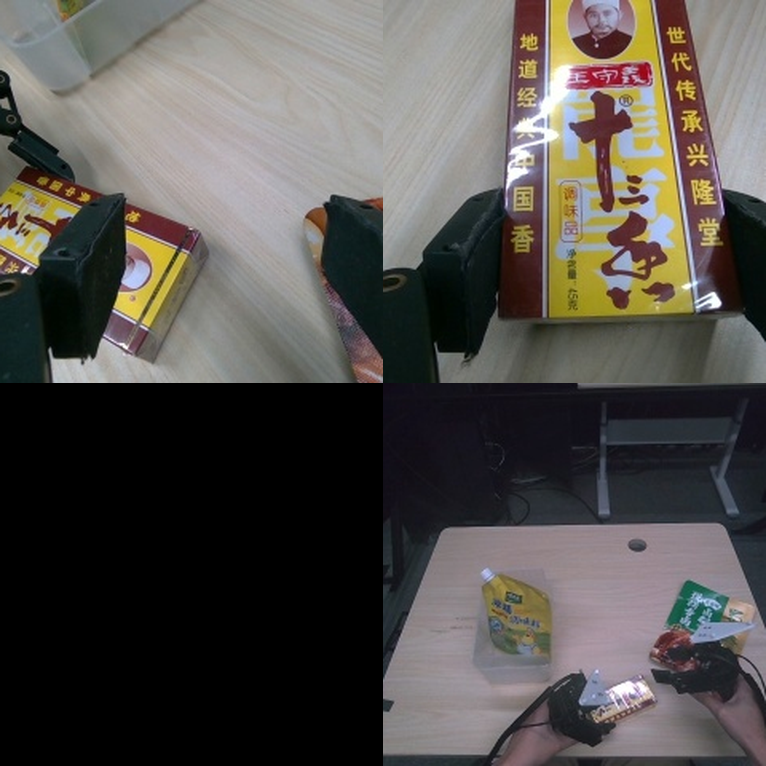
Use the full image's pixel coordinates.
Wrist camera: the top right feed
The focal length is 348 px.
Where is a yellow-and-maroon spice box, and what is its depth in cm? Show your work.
Pixel: (613, 160)
Endpoints: (506, 161), (715, 161)
Size in pixels = 715 - 506 = 209 px
Actual size ≈ 5.1 cm
Depth = focal length · actual size / size in pixels = 348 · 5.1 / 209 = 8.5 cm
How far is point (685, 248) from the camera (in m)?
0.08
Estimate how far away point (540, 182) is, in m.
0.08
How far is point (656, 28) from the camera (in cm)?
10.1
